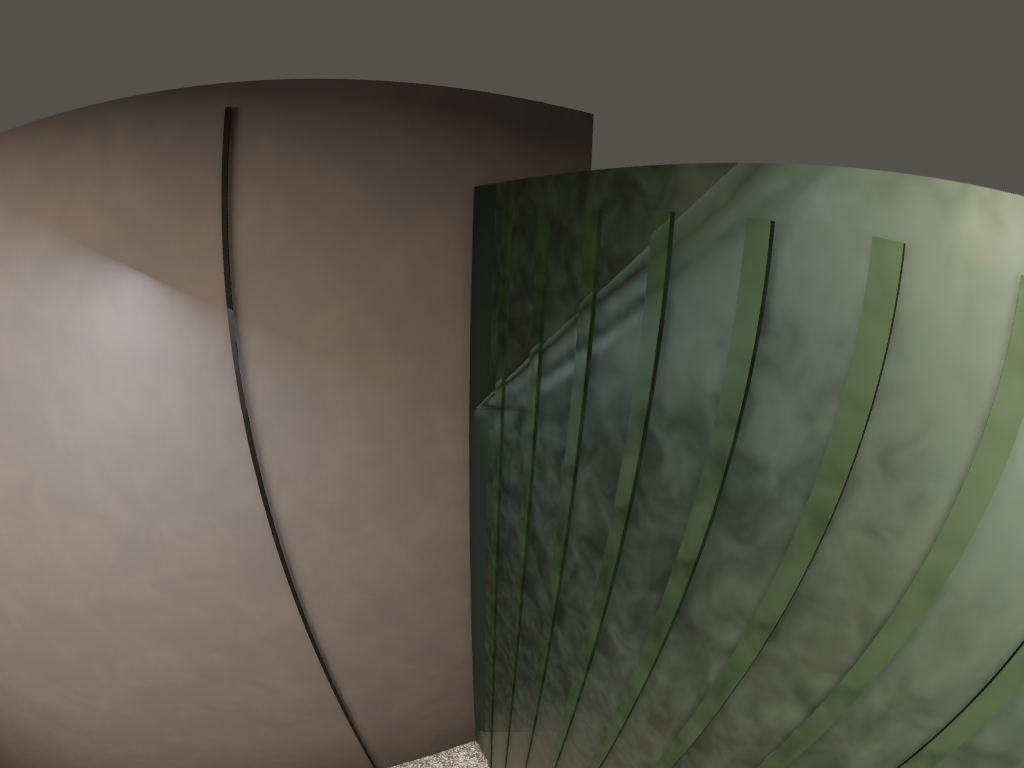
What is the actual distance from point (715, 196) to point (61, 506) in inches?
48.40

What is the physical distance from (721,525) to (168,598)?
44.60 inches

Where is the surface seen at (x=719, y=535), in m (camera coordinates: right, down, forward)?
(0.208, 0.152, 0.394)

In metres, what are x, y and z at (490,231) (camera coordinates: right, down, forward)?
(-0.039, -0.273, 0.762)

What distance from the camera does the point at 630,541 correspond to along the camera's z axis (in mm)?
522

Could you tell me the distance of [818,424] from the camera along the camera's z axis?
0.292m

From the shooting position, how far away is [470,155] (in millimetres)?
773

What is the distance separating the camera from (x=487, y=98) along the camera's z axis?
74.4 centimetres

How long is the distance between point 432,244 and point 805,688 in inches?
34.37

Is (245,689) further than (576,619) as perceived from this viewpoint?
Yes

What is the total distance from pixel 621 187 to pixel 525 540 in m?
0.610

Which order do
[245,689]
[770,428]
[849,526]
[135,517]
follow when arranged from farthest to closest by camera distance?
[245,689] > [135,517] > [770,428] > [849,526]

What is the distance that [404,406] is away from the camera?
886 mm

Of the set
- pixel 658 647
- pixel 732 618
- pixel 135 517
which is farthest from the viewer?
pixel 135 517

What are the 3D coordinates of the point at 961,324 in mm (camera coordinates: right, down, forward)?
(291, -38, 179)

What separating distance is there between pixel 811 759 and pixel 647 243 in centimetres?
58.8

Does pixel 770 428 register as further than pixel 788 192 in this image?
Yes

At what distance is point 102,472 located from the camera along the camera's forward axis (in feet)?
1.973

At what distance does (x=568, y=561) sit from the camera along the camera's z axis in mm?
663

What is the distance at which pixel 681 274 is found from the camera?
1.327 feet

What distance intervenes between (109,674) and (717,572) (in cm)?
150.7

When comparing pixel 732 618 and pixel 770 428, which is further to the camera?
pixel 732 618

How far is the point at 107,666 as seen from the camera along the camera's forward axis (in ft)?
2.195
